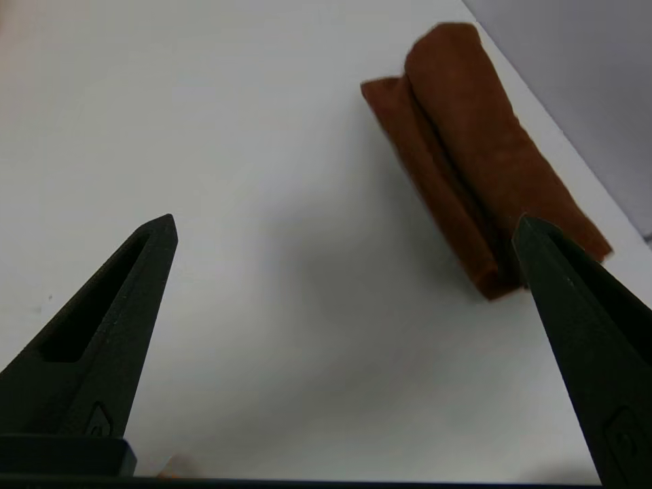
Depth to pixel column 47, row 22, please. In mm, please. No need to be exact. 333
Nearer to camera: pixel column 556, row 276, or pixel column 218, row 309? pixel column 556, row 276
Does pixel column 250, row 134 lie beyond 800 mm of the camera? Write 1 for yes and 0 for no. 0
